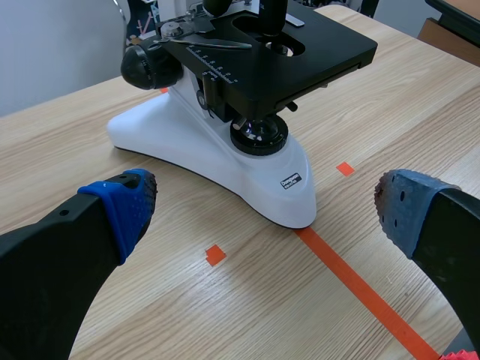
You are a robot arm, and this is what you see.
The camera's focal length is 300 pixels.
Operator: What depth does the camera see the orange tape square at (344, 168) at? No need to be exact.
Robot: 16 inches
